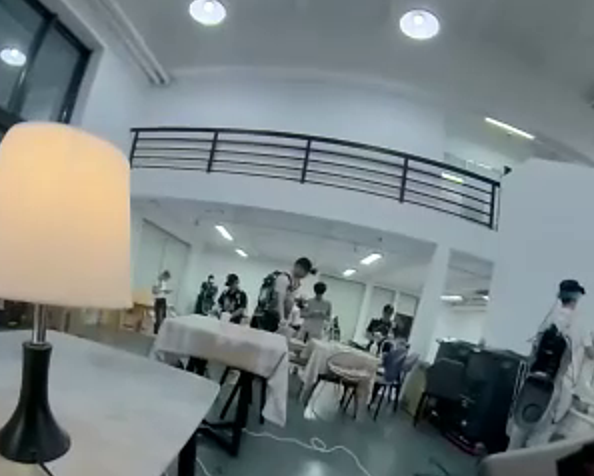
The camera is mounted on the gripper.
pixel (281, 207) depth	468.7 cm.
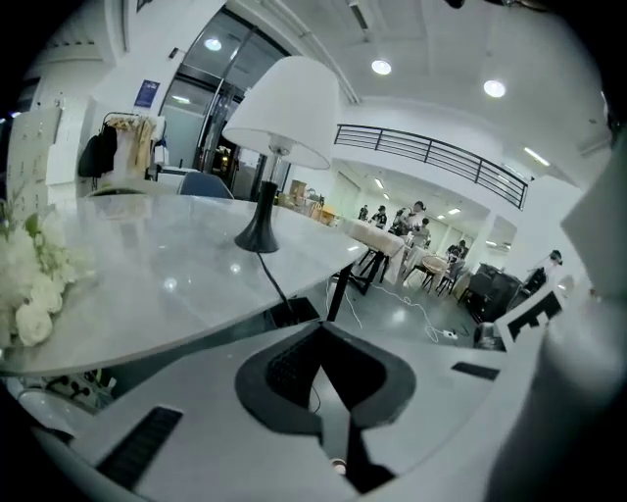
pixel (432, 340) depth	115.1 cm.
